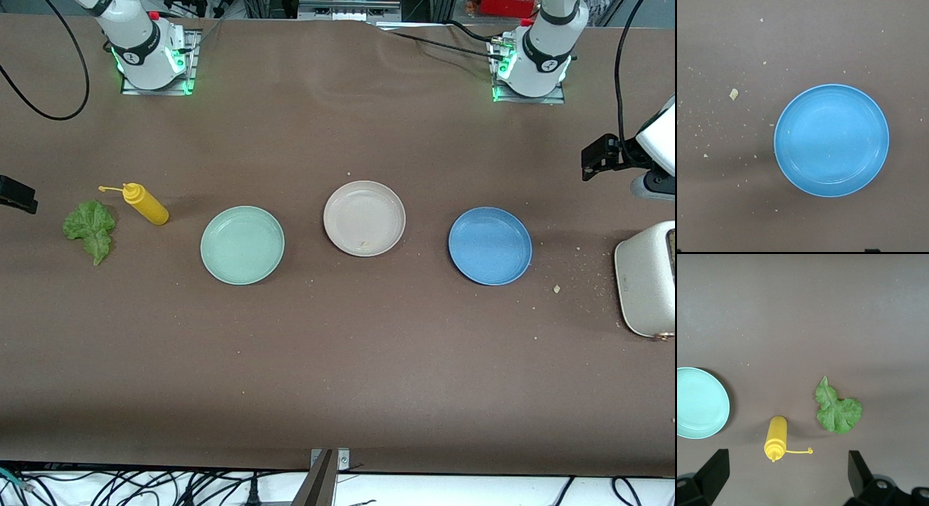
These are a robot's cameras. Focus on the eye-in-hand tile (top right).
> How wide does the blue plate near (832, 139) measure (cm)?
20.0
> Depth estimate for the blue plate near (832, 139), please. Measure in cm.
55.1
